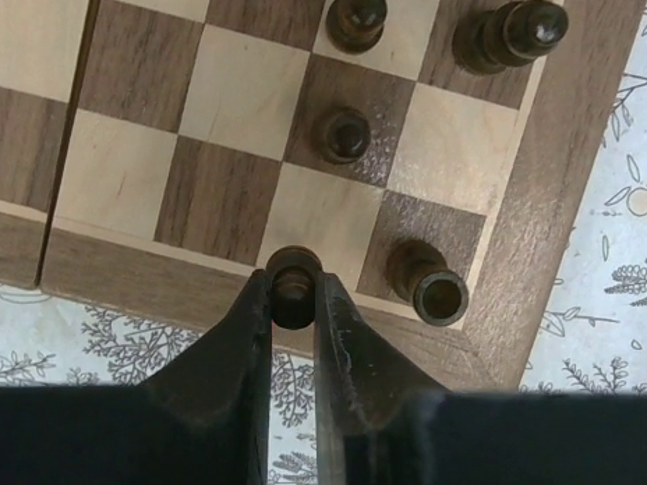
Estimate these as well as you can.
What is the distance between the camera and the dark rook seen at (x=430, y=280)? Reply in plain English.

0.143 m, roughly.

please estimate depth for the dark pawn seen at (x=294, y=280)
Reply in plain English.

Close to 0.139 m.

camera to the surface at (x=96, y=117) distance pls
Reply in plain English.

Estimated at 0.161 m.

